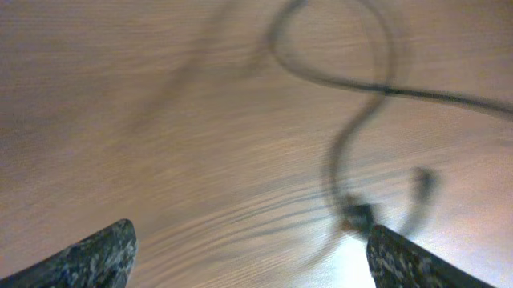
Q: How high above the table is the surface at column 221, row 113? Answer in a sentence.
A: It's 0.000m up.
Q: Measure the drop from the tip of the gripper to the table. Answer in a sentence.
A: The drop is 0.132m.
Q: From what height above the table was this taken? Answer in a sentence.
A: The camera is at 0.226m.
